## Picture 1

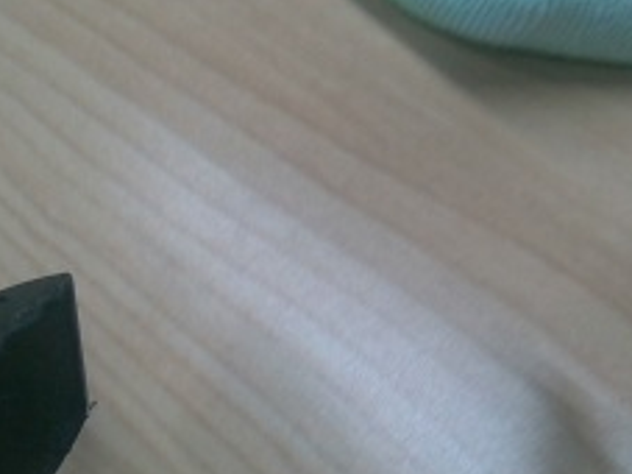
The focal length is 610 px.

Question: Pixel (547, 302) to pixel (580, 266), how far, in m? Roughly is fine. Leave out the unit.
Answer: 0.01

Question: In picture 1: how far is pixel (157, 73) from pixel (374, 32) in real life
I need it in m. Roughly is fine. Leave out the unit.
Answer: 0.06

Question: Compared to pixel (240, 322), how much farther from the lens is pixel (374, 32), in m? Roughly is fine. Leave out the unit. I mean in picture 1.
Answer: 0.04

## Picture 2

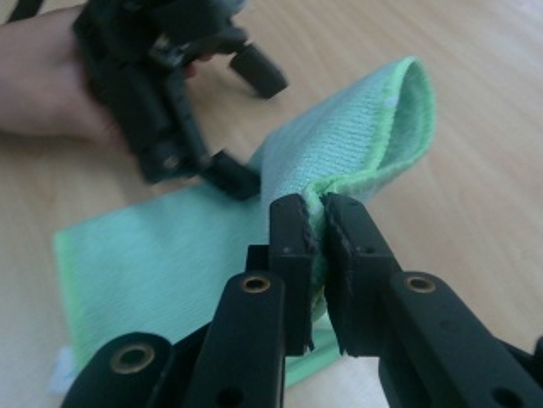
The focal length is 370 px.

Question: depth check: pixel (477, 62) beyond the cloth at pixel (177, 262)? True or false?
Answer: True.

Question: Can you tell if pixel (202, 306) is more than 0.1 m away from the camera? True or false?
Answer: True.

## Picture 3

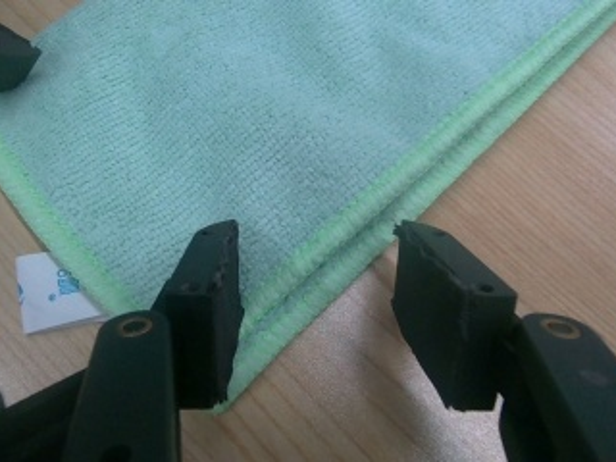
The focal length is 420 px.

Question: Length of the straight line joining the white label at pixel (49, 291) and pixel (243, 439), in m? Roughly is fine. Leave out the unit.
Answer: 0.06

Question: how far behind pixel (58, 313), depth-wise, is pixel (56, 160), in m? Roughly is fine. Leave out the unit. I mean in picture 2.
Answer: 0.05

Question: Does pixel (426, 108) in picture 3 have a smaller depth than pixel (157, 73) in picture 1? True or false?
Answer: True.

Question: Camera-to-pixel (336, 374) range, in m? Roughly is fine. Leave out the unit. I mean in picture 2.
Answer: 0.19

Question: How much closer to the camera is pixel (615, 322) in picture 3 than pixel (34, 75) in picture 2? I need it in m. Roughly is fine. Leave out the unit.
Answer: 0.09

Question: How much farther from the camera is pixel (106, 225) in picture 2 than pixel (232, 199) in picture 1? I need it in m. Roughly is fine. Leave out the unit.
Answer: 0.09

